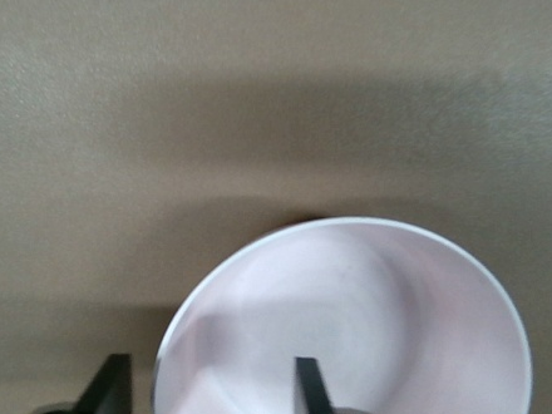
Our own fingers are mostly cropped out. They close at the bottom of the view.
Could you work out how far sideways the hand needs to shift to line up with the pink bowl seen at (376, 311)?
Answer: 6.3 cm right
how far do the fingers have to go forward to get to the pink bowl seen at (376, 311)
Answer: 2.8 cm
